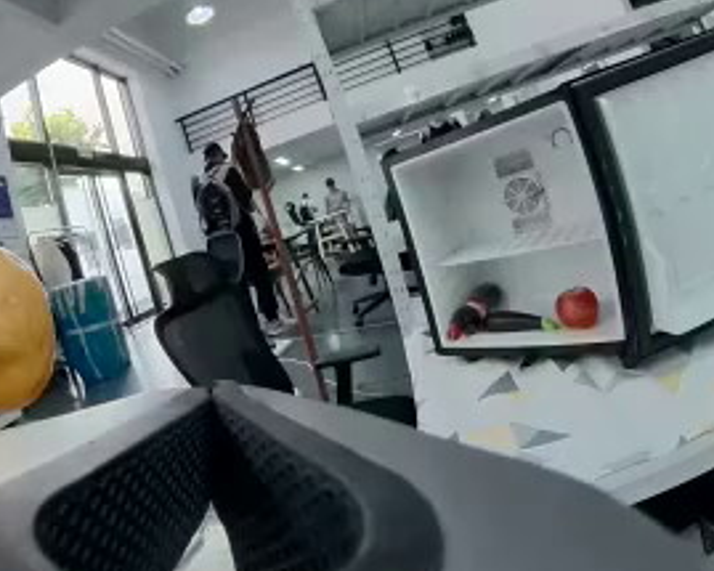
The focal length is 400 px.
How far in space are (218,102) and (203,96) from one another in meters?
0.312

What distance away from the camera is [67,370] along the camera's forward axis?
292.0cm

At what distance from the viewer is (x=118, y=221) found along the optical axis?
489.9 centimetres

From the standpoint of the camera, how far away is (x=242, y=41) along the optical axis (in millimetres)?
5591

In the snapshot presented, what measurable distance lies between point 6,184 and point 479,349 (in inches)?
161.77

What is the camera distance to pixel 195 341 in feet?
3.882

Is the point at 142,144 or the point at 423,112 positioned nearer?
the point at 423,112

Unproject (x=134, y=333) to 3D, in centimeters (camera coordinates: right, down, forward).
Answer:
(-261.5, 68.5, 440.9)

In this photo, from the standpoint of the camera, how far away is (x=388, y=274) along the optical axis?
1.280 metres

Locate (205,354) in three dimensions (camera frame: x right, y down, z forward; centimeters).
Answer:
(-45.1, 22.8, 119.9)

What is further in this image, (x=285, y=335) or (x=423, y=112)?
(x=285, y=335)

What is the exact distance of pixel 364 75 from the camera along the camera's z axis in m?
5.024

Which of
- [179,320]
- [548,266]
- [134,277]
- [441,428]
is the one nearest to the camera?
[441,428]

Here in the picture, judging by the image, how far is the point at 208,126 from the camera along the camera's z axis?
6217 millimetres

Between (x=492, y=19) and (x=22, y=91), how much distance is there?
6.084 m

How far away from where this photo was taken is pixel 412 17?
1.558 meters

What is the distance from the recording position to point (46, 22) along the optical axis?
1399 millimetres

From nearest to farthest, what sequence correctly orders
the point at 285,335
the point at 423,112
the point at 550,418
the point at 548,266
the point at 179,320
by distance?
the point at 550,418 < the point at 548,266 < the point at 179,320 < the point at 423,112 < the point at 285,335

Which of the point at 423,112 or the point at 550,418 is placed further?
the point at 423,112

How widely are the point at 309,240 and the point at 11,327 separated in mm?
4691

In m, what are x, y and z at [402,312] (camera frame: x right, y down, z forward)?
(0.139, 0.082, 1.308)

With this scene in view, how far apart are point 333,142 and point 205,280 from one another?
5039 mm

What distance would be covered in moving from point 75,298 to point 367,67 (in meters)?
4.586
